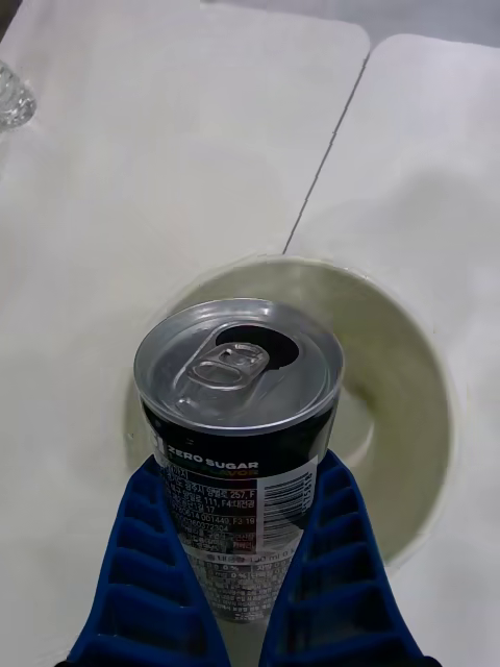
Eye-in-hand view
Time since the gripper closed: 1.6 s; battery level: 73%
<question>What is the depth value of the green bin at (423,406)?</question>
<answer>0.27 m</answer>
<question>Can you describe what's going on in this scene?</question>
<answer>A blue two-fingered gripper is holding an opened dark drink can above a pale, round container. The surface around it is whitish with a thin dark seam running across it, and part of a clear object shows at the upper left.</answer>
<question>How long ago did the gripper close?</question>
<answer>The gripper closed 1.6 s ago.</answer>
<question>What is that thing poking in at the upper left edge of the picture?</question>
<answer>It is a clear, shiny object that looks like glass or clear plastic, only partly in view.</answer>
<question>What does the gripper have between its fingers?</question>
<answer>It is holding an opened, mostly black drink can labelled "ZERO SUGAR".</answer>
